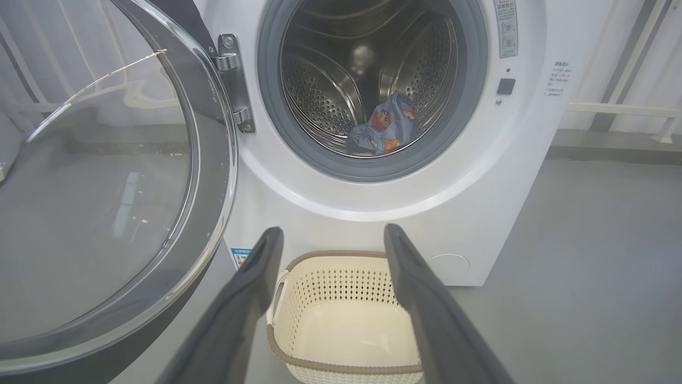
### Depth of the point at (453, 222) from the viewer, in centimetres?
about 47.6 cm

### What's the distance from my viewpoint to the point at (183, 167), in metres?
about 0.281 m

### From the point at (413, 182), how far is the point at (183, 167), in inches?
about 13.6 in

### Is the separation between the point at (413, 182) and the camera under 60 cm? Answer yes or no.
yes

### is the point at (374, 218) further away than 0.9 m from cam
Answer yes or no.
no

